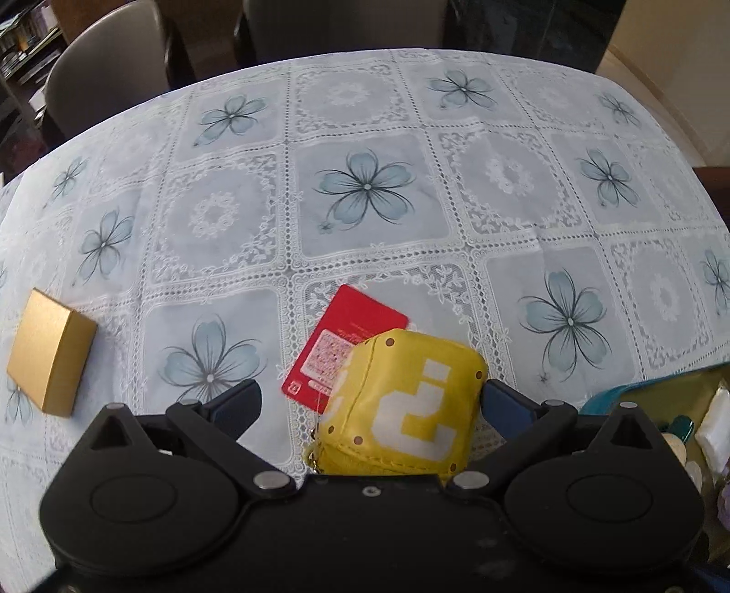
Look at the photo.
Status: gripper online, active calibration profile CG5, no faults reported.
How far off is point (607, 204) from whoever took this picture? Answer: About 10 in
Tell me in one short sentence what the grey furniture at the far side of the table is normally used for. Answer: The chairs are used for sitting on.
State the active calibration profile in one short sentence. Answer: The active calibration profile is CG5.
Need to know if point (222, 90) is further from the camera than the soft yellow cube at (404, 402). (Y/N) Answer: Y
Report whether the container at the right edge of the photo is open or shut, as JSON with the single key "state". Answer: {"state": "open"}
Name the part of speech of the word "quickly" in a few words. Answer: It is an adverb
Tell me how far into the scene point (129, 309) sits, measured from the camera. Answer: About 9 in
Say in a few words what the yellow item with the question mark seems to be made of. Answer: Soft fabric or soft synthetic leather
